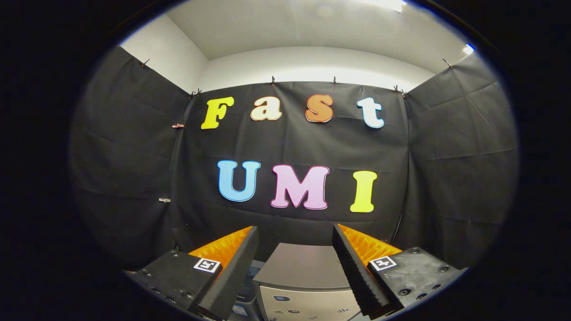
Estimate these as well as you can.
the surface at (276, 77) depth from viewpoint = 130.9 cm
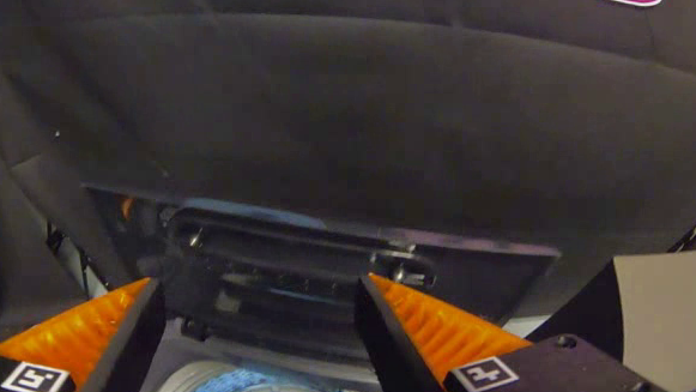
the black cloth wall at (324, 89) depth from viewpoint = 51.8 cm
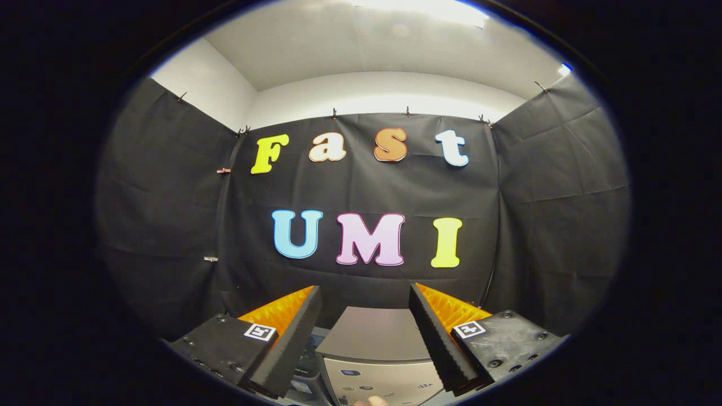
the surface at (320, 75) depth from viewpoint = 153.1 cm
